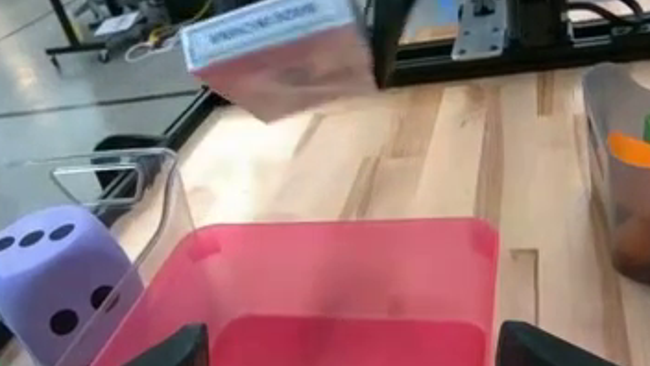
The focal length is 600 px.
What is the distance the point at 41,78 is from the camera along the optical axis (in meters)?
4.318

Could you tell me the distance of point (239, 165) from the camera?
0.579 metres

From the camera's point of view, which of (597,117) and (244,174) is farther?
(244,174)

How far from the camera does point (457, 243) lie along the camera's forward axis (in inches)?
12.55

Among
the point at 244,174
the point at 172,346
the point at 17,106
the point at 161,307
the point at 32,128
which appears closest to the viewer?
the point at 172,346

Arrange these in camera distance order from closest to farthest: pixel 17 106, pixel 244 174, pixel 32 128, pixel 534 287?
pixel 534 287
pixel 244 174
pixel 32 128
pixel 17 106

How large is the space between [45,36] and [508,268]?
5568 mm

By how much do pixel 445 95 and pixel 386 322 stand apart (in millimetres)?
316

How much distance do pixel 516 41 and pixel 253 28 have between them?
17.77 inches

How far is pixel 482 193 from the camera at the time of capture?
0.449 m

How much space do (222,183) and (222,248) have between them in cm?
19.7

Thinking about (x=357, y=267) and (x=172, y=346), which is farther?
(x=357, y=267)

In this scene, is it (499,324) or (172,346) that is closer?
(172,346)

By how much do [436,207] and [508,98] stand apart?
17.9 cm

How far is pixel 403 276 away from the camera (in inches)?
13.36

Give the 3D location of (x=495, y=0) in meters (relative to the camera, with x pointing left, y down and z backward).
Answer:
(-0.199, -0.211, -0.731)

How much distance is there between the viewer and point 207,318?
0.365 m

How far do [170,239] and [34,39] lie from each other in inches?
218.41

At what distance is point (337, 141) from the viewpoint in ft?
1.883

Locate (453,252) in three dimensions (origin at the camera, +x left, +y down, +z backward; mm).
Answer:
(-69, 38, -322)

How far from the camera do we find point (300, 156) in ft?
1.868

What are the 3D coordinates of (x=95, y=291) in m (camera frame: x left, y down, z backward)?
(0.143, 0.067, -0.361)

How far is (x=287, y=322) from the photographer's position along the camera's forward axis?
371 millimetres
